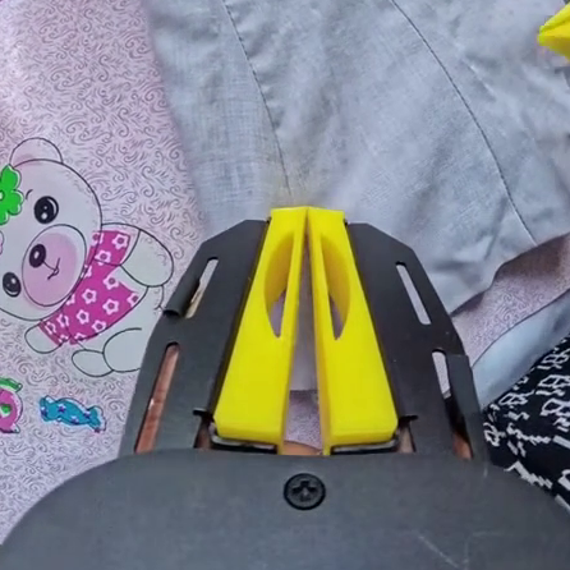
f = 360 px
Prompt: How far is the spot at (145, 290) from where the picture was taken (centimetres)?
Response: Approximately 17.9 cm

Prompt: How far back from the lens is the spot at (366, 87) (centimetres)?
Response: Approximately 17.5 cm

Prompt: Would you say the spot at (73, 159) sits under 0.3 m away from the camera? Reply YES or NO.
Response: YES

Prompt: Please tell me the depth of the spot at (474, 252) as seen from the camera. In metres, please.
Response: Approximately 0.195 m

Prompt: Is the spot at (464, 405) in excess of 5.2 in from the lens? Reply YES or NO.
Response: NO

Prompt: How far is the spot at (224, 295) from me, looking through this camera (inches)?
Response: Approximately 3.5 in

